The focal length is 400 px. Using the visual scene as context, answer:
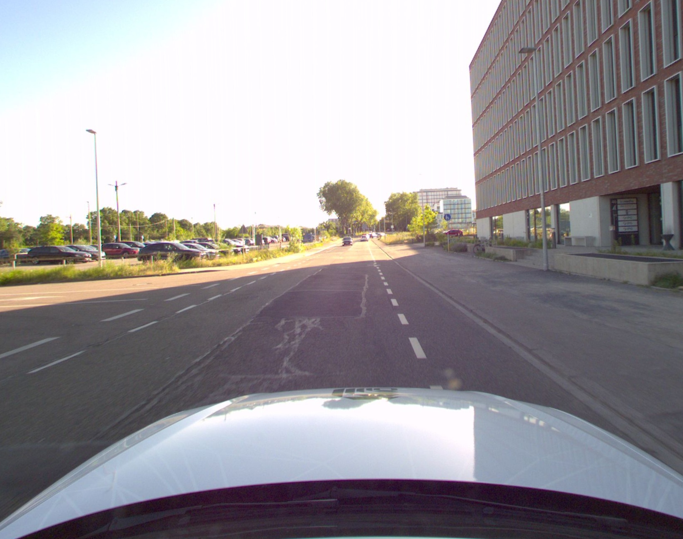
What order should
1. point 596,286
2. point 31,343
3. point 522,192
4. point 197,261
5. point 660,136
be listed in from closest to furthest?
point 31,343 < point 596,286 < point 660,136 < point 197,261 < point 522,192

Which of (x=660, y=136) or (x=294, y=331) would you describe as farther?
(x=660, y=136)

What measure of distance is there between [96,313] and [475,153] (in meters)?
44.0

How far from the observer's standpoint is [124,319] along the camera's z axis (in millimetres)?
9473

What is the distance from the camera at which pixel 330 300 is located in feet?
32.2

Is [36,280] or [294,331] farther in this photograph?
[36,280]

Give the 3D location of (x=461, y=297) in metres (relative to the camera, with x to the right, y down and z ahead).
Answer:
(3.05, 0.67, 10.12)

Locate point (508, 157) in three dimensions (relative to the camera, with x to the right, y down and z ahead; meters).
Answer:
(14.70, -9.71, 34.01)

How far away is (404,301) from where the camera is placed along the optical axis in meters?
9.81

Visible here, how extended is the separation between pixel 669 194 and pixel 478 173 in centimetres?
3127

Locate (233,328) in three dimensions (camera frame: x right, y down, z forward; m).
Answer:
(-1.85, 0.99, 7.13)

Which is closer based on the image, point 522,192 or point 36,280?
point 36,280

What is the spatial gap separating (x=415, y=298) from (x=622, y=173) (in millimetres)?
14238

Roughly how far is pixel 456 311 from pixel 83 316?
919 cm

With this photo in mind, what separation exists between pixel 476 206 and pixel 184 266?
3338 cm

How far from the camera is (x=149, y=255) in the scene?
2648cm

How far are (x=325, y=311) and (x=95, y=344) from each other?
410 cm

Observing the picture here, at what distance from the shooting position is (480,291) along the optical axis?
10.8 metres

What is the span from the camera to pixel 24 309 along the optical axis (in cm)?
1267

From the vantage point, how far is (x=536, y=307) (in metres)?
8.08

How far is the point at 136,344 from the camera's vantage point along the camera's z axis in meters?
6.65

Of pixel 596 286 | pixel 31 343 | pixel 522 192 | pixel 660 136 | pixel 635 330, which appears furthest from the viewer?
pixel 522 192

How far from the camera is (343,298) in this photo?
1010cm
